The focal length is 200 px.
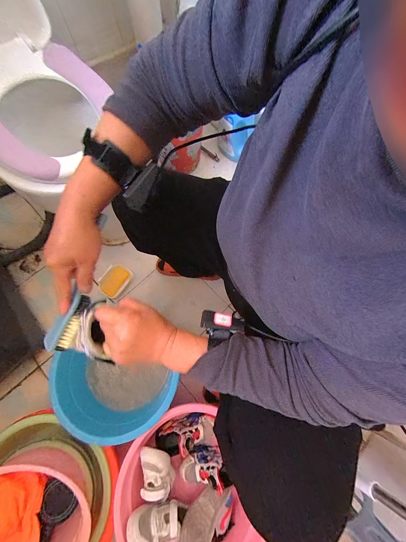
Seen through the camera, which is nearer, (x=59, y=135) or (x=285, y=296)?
(x=285, y=296)

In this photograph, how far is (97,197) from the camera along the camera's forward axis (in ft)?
0.872

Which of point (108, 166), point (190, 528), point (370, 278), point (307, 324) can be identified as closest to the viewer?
point (370, 278)

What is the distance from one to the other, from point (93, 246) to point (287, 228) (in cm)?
25.1

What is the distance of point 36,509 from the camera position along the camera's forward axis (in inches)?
17.57

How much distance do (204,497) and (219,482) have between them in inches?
2.81

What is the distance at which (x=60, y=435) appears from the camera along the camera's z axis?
0.531 m

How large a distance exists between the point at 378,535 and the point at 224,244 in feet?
1.738

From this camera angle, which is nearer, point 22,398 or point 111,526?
point 111,526

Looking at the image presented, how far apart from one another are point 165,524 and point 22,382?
0.584 m

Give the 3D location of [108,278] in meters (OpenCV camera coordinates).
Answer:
(-0.347, 0.029, 0.733)

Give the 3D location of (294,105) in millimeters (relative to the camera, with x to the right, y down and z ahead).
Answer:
(71, -128, 154)

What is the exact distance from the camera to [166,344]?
295mm

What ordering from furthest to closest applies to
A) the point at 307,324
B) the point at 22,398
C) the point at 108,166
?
the point at 22,398 → the point at 108,166 → the point at 307,324

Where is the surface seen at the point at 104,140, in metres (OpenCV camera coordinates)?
(-0.124, -0.165, 0.254)

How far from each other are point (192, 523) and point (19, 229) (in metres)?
1.116

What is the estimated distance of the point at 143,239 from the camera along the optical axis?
45.0 cm

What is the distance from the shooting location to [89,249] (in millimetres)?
274

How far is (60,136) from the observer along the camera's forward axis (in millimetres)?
641

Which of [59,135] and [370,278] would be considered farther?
[59,135]

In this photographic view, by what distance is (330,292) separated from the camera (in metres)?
0.194

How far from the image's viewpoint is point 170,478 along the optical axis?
0.524 m

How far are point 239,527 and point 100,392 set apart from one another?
0.504m
